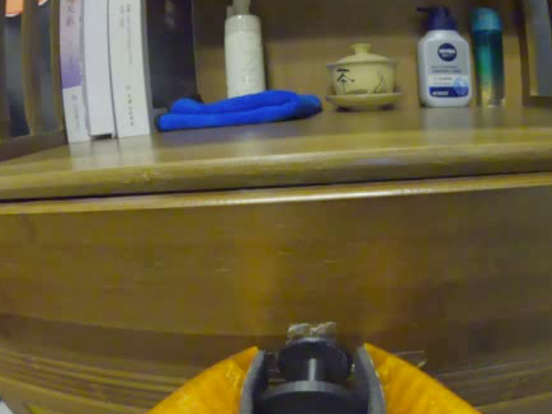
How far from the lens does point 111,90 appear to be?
377mm

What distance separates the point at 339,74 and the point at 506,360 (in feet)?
1.230

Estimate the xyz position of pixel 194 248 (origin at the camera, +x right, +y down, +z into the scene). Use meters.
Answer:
(-0.031, 0.018, 0.155)

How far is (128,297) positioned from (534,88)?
0.519 m

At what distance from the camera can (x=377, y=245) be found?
144 millimetres

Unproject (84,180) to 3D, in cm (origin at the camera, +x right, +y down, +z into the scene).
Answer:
(-8.4, -1.2, 16.5)

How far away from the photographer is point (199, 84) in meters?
0.529

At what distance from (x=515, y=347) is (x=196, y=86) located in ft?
1.635

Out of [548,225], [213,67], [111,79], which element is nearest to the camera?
[548,225]

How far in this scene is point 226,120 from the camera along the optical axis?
0.369 meters

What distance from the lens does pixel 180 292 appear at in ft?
0.535

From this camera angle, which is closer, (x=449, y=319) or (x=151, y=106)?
(x=449, y=319)

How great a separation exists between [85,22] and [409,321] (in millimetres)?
426

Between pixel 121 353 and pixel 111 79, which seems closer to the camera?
pixel 121 353

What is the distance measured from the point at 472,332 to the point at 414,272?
46mm

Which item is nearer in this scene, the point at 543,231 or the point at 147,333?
the point at 543,231

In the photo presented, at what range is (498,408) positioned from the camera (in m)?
0.166

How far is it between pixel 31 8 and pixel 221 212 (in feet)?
1.388

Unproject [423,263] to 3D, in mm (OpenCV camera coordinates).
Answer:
(54, 25, 144)

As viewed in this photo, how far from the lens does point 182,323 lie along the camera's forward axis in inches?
6.64

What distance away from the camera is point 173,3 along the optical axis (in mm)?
432

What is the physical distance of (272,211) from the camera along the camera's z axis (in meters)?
0.145

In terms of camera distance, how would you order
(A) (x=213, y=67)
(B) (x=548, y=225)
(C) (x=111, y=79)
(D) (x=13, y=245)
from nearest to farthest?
1. (B) (x=548, y=225)
2. (D) (x=13, y=245)
3. (C) (x=111, y=79)
4. (A) (x=213, y=67)
